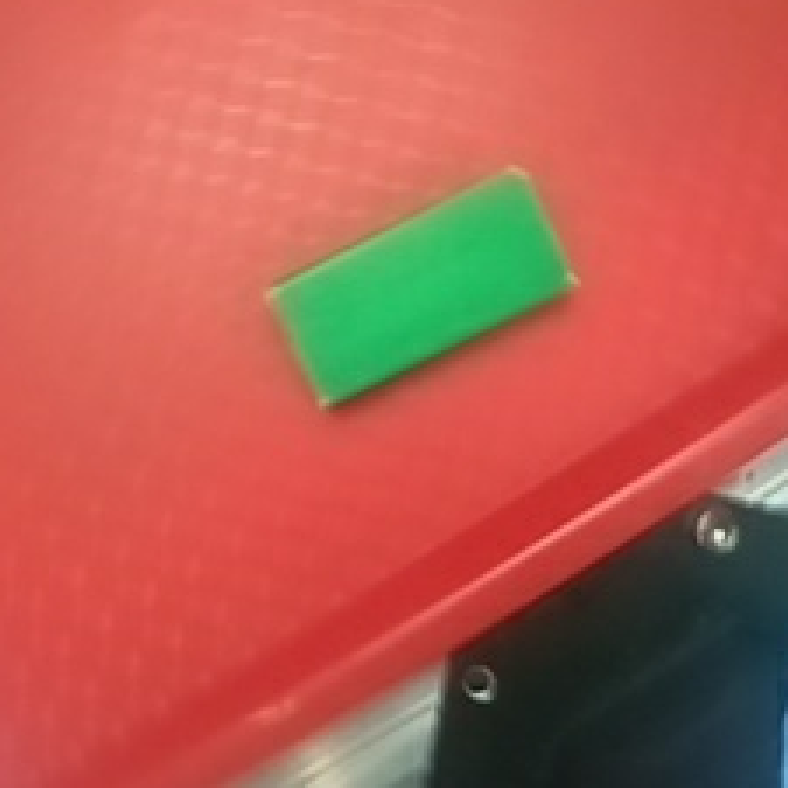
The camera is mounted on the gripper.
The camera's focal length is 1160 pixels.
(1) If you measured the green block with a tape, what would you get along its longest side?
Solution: It measures roughly 6.2 cm.
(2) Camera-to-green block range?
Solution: Roughly 25.2 cm.
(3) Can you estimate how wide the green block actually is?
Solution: It's about 2.9 cm across.
